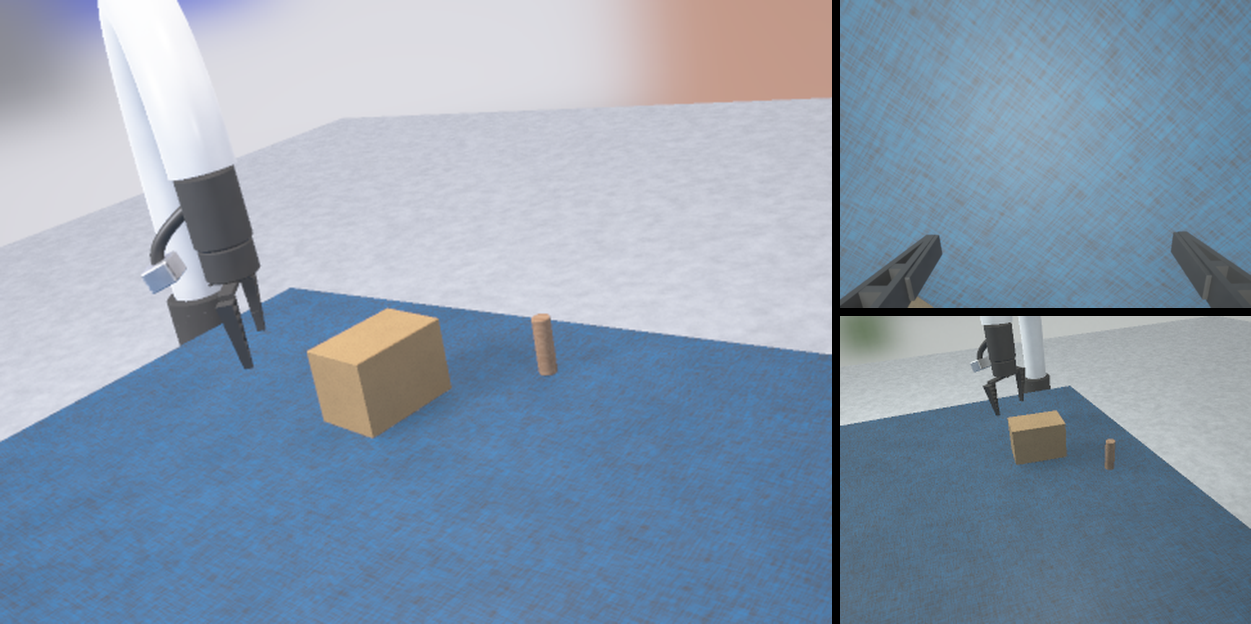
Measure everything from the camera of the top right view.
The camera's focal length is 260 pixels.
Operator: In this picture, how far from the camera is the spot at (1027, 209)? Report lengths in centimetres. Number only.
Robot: 15.0
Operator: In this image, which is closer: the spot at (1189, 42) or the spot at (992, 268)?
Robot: spot at (1189, 42)
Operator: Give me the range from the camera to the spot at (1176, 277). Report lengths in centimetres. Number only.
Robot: 16.5
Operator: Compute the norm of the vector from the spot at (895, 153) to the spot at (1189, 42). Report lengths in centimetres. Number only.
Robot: 15.8
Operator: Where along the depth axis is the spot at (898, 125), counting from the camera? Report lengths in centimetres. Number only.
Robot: 13.5
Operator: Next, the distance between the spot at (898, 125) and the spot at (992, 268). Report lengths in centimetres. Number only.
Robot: 10.1
